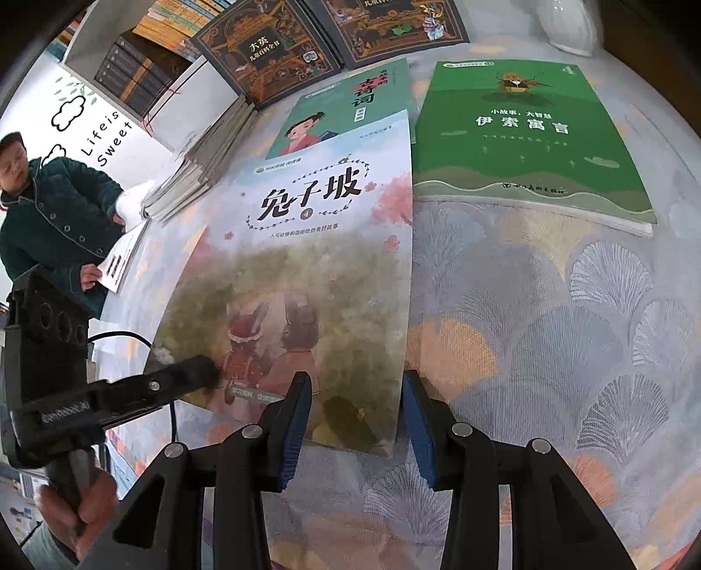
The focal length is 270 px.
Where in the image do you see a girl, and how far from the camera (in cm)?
(299,137), 24.1 cm

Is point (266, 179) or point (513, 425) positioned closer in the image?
point (513, 425)

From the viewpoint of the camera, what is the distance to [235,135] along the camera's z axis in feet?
1.108

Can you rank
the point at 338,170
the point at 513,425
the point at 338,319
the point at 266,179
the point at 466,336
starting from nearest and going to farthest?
1. the point at 513,425
2. the point at 466,336
3. the point at 338,319
4. the point at 338,170
5. the point at 266,179

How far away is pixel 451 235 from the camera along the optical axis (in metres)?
0.132

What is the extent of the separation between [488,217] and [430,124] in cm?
9.9

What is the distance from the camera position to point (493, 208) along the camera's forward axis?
0.125m

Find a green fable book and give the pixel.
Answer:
(526,140)

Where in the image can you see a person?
(53, 219)

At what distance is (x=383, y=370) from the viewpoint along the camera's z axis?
12.4 cm

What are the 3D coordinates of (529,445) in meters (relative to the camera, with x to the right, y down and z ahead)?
(0.055, 0.042, 0.063)

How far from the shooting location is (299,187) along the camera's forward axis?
0.642 feet

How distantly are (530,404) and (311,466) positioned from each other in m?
0.111

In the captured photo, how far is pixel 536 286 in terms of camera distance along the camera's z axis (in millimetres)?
104

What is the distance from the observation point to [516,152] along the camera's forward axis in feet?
0.403

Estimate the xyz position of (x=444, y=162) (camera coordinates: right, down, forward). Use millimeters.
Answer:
(57, -93, 145)

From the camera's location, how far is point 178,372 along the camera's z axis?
0.125m

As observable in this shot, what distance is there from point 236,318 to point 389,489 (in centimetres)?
14.0

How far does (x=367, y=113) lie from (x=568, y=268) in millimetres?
215
